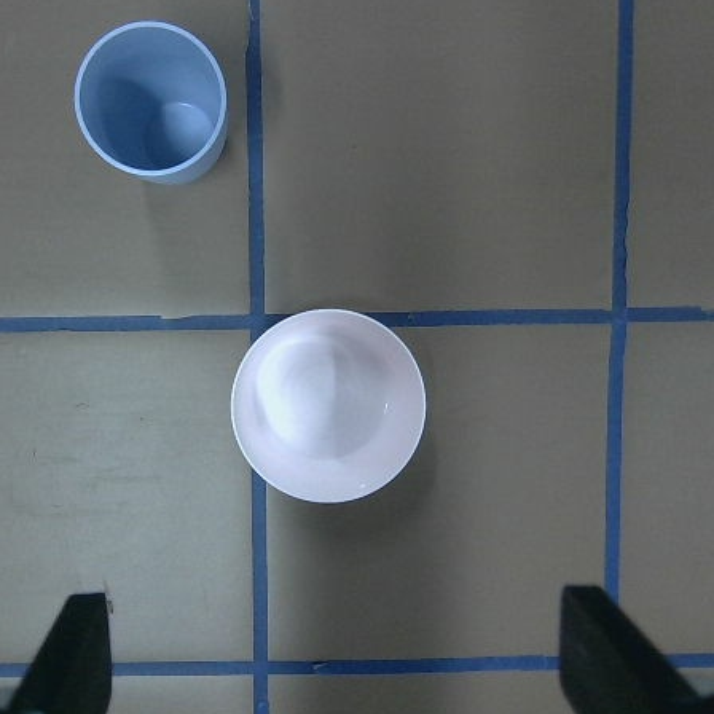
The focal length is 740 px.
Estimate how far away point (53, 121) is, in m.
0.487
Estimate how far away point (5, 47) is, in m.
0.484
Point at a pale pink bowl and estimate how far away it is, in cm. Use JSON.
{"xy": [327, 407], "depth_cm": 49.6}
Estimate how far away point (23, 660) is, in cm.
51.1
